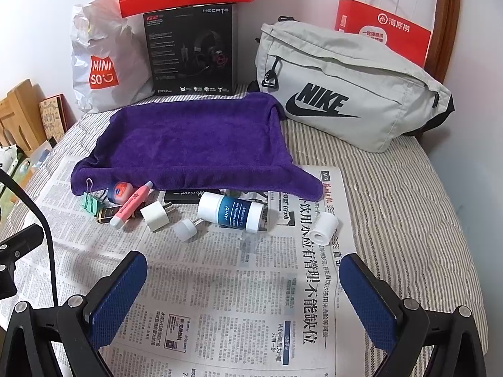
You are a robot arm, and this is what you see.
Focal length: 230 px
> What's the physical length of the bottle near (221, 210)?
roughly 7.5 cm
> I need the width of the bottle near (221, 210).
roughly 3.4 cm
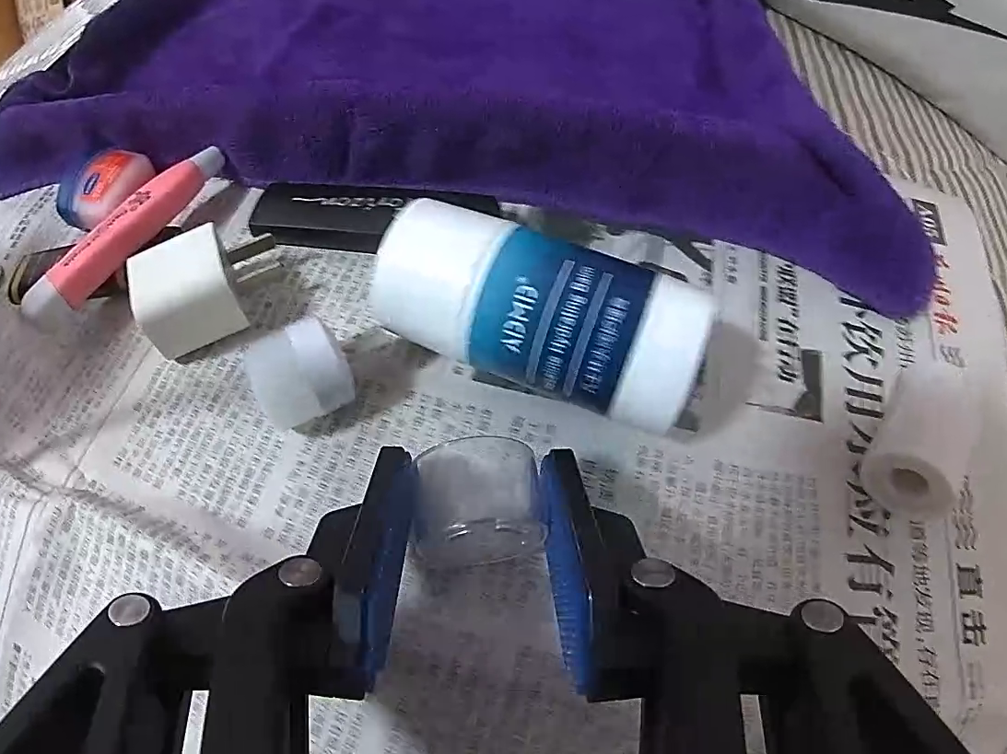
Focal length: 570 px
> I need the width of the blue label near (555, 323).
roughly 3.3 cm
